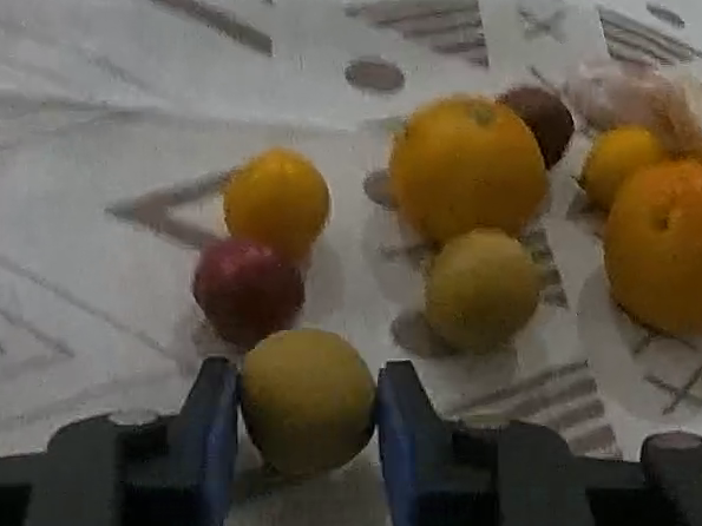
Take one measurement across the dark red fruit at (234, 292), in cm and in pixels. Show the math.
Real span ≈ 2.1 cm
Endpoints: (201, 310), (292, 263)
Apparent span = √((292 − 201)² + (310 − 263)²) = 102 px
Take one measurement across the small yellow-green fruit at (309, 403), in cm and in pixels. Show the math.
Real span ≈ 2.6 cm
Endpoints: (295, 328), (324, 474)
Apparent span = √((324 − 295)² + (474 − 328)²) = 149 px
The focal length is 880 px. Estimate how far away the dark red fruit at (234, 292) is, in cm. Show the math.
Distance = focal length × real span / apparent span = 880 × 2.1 / 102 = 18.1 cm
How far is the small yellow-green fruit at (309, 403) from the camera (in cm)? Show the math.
Distance = focal length × real span / apparent span = 880 × 2.6 / 149 = 15.4 cm
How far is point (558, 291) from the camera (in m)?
0.21
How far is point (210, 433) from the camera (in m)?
0.11
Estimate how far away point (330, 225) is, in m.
0.22
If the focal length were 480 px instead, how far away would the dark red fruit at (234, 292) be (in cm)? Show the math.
Distance = focal length × real span / apparent span = 480 × 2.1 / 102 = 9.9 cm
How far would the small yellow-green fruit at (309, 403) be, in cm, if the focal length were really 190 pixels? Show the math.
Distance = focal length × real span / apparent span = 190 × 2.6 / 149 = 3.3 cm
